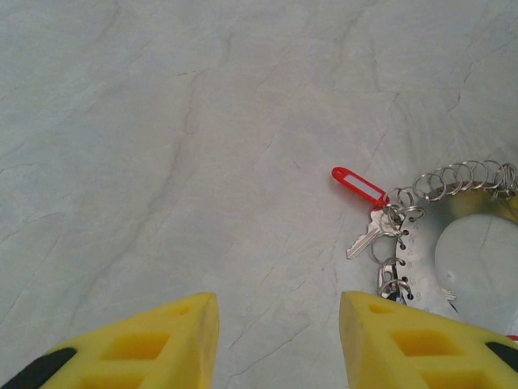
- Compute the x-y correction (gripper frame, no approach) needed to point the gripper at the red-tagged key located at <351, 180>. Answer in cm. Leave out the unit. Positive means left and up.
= -5.8, -4.5
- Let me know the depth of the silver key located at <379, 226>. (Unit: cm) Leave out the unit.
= 25.6
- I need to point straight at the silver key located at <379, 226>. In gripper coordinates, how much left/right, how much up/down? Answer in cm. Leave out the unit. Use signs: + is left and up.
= -7.7, -7.2
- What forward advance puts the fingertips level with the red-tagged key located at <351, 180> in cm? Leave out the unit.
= 17.0
